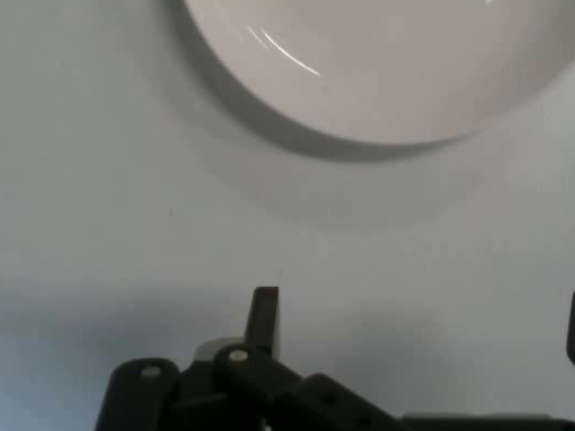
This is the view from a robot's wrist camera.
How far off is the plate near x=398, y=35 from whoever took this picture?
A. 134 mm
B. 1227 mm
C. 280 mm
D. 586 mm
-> C. 280 mm
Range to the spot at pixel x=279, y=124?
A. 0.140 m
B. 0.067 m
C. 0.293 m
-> C. 0.293 m
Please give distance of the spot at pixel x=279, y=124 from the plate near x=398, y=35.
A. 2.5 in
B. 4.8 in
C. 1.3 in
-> A. 2.5 in
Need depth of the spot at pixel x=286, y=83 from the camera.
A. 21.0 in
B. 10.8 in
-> B. 10.8 in
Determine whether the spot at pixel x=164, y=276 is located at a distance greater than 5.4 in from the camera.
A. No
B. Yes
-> B. Yes
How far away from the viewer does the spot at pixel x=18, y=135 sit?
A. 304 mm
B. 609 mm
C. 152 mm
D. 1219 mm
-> A. 304 mm
